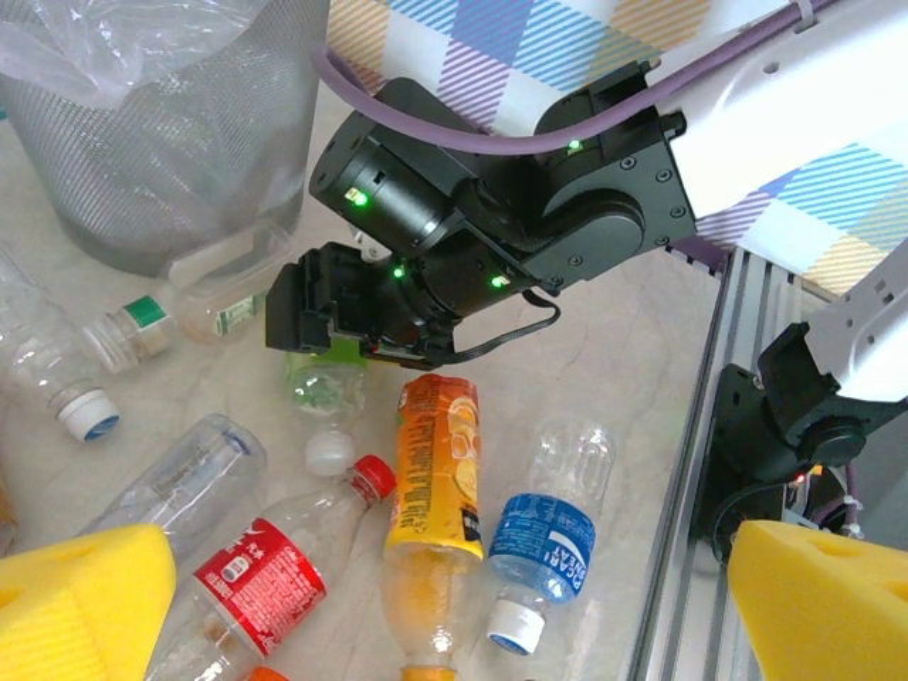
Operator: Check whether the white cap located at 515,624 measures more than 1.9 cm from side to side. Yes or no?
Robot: Yes.
